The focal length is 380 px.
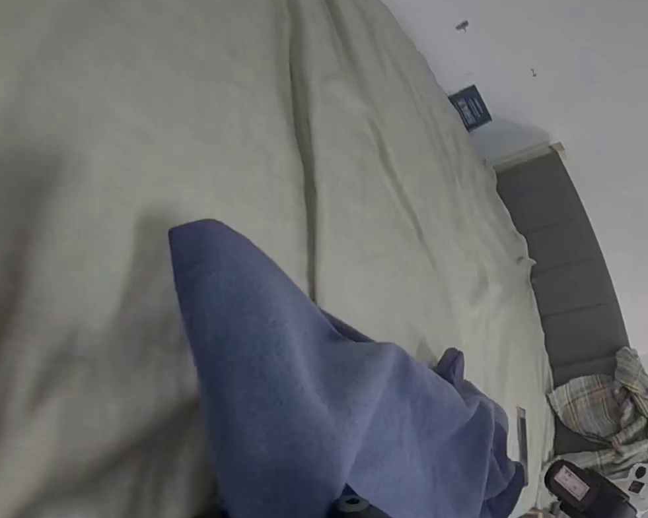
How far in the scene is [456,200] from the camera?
0.598 m

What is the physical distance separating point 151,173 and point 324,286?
0.112 m

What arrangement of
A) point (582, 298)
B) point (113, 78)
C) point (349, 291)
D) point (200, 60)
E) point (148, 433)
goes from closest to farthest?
point (148, 433), point (113, 78), point (200, 60), point (349, 291), point (582, 298)

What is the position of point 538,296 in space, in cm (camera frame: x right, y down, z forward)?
(65.7, 9.5, 104.0)

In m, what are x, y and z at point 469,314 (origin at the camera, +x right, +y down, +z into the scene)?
(0.198, 0.070, 0.482)

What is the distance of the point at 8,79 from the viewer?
3.60 inches

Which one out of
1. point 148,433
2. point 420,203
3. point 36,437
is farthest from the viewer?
point 420,203

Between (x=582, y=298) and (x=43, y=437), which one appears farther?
(x=582, y=298)

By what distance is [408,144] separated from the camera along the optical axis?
45.6cm

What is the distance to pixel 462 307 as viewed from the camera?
46.0 centimetres

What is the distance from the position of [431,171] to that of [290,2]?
0.988 ft

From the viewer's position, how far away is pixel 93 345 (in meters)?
0.099

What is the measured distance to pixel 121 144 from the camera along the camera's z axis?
12.7cm

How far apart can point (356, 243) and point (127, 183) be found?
6.53 inches

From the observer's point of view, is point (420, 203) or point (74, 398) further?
point (420, 203)

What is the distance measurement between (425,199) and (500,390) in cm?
33.0

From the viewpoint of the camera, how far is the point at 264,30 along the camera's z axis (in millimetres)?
243

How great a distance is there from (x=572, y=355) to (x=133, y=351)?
1121 millimetres

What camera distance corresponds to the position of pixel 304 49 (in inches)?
11.14

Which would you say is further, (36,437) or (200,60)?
(200,60)

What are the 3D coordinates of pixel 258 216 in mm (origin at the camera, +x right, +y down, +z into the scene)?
(-31, -21, 181)

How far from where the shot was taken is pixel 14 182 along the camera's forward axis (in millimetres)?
89
